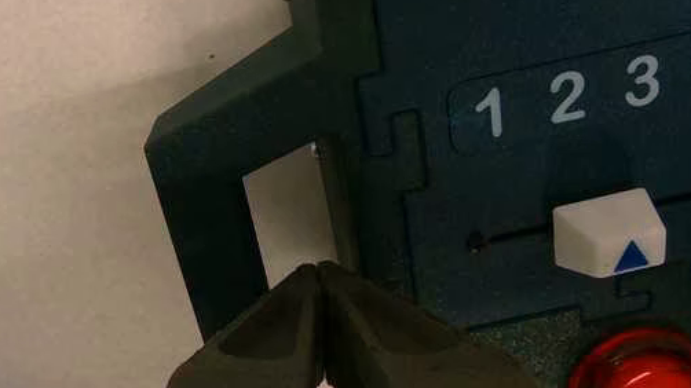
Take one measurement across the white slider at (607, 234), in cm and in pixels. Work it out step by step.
Real size ≈ 1.6 cm
Opposite edges: (599, 196), (617, 275)
Size in pixels = √((617 - 599)² + (275 - 196)²) = 81 px
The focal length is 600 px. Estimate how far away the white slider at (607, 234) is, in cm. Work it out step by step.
Distance from the camera = focal length × real size / size in pixels = 600 × 1.6 / 81 = 11.9 cm
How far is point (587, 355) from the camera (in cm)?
14.0
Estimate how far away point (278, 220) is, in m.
0.22
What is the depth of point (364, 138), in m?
0.12
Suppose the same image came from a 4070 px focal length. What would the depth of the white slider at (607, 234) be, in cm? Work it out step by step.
Distance from the camera = focal length × real size / size in pixels = 4070 × 1.6 / 81 = 80.4 cm
